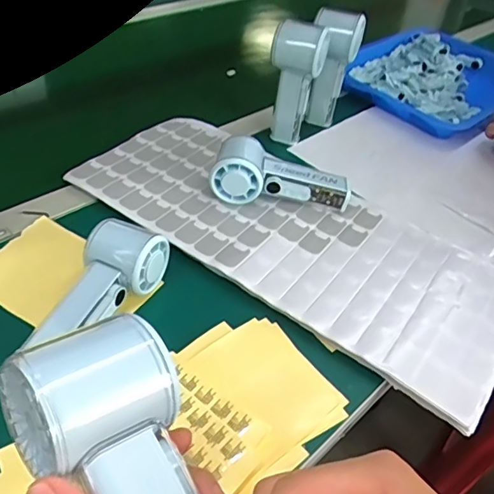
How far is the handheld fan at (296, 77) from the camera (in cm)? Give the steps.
Edges: (305, 22), (276, 141)
Actual size ~ 15.6 cm
Size in pixels = sqrt((305 - 276)**2 + (141 - 22)**2) = 122 px
Focal length ~ 500 px
Distance from the camera = focal length * actual size / size in pixels = 500 * 15.6 / 122 = 63.9 cm
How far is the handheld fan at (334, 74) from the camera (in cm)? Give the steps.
Edges: (341, 10), (323, 127)
Actual size ~ 16.1 cm
Size in pixels = sqrt((341 - 323)**2 + (127 - 10)**2) = 118 px
Distance from the camera = focal length * actual size / size in pixels = 500 * 16.1 / 118 = 68.2 cm
